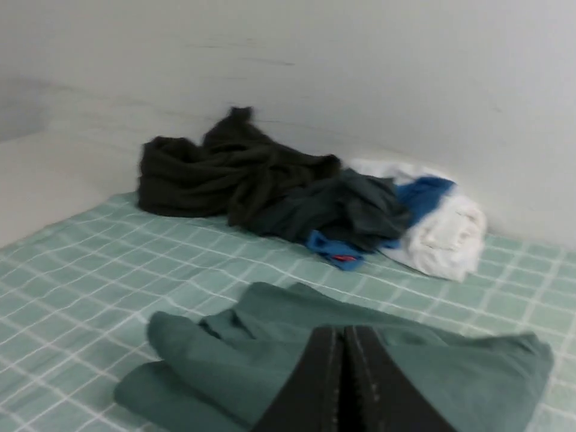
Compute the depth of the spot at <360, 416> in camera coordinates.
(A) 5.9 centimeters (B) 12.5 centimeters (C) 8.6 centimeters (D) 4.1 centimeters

C

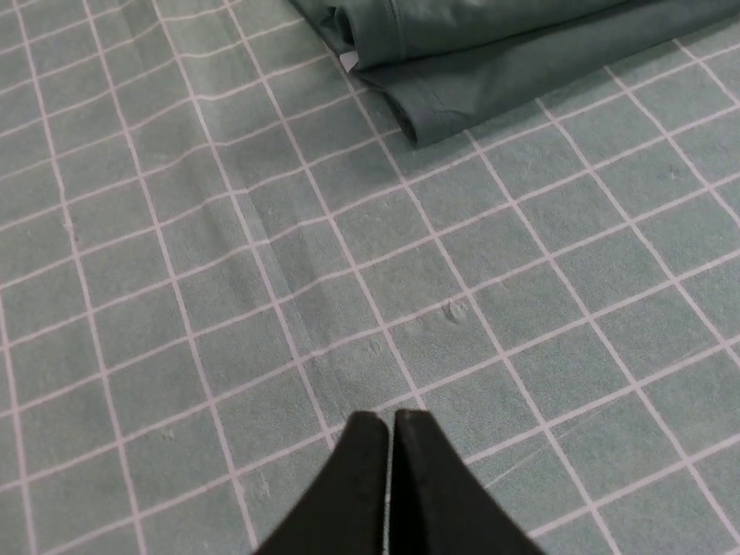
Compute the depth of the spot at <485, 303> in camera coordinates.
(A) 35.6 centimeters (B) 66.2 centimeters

A

